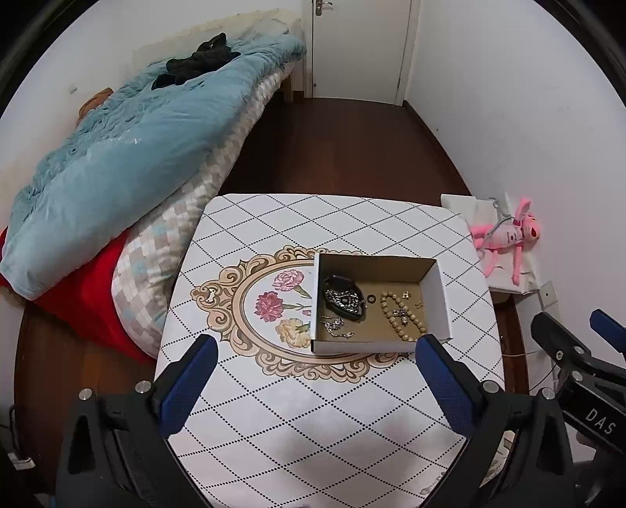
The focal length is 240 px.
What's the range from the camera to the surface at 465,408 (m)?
0.060 m
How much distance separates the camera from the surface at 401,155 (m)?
1.349 m
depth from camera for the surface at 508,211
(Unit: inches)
28.0 in
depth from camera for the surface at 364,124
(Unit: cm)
155.3 cm
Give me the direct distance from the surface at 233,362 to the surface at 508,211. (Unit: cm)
103.2 cm
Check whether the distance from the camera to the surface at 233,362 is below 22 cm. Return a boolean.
False
